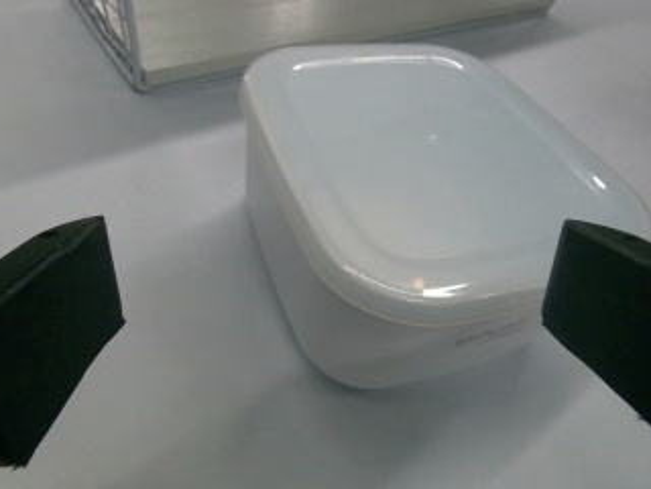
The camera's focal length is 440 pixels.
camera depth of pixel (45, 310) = 6.6 centimeters
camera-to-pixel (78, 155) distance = 20.6 centimeters
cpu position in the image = cpu not found
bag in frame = no
